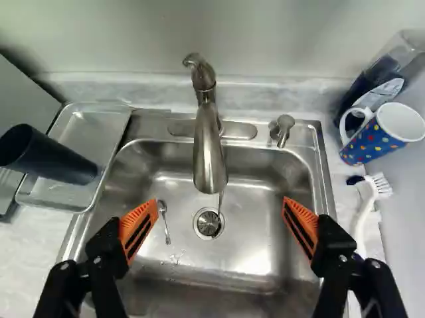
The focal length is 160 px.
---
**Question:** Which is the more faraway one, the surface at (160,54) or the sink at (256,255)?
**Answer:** The sink at (256,255).

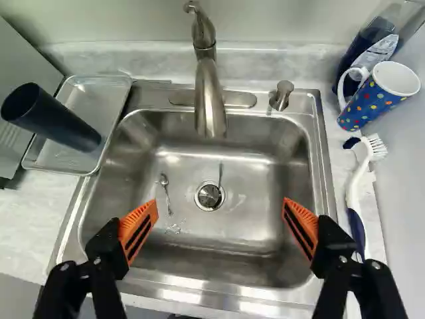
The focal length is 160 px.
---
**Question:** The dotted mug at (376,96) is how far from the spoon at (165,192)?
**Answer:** Approximately 0.632 meters.

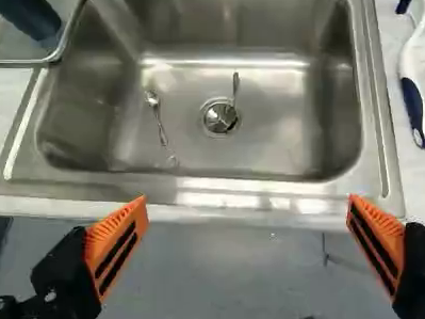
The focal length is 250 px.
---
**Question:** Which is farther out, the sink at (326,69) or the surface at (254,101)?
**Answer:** The surface at (254,101).

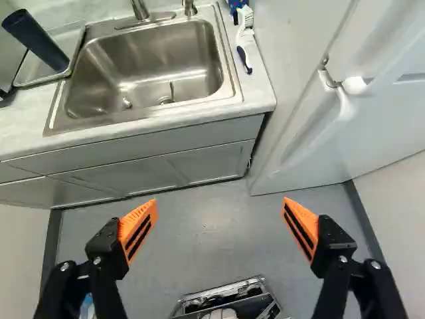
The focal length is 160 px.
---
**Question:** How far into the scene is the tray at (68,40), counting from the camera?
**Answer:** Approximately 0.632 meters.

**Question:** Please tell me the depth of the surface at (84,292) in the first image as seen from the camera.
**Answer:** Approximately 0.106 meters.

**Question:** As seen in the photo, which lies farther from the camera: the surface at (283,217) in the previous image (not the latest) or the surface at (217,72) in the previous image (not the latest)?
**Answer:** The surface at (217,72) in the previous image (not the latest).

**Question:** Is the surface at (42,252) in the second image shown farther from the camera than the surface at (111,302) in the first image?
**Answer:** Yes.

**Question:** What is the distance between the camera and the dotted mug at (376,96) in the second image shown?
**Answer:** Approximately 0.295 meters.

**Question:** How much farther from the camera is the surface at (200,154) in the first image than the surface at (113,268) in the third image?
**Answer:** 0.065 meters.

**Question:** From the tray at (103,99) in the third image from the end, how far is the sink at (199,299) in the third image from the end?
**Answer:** Approximately 0.599 meters.

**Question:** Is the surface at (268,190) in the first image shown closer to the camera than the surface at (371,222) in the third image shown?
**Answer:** No.

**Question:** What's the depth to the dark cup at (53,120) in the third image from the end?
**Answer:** Approximately 0.319 meters.

